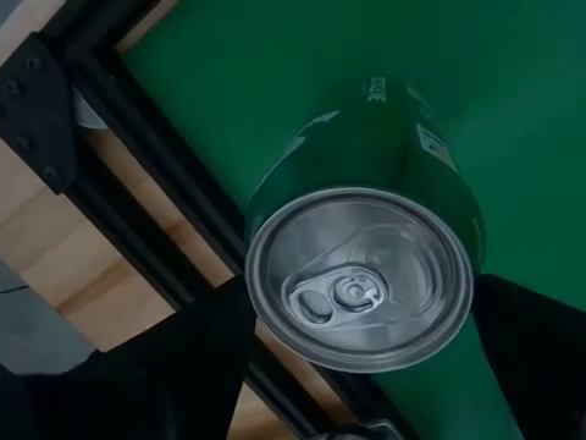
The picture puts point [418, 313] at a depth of 9.4 cm.
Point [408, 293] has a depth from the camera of 9.2 cm.
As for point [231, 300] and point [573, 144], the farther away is point [573, 144].
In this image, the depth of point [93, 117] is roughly 20.5 cm.
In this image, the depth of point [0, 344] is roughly 160.7 cm.
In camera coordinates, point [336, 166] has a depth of 9.1 cm.
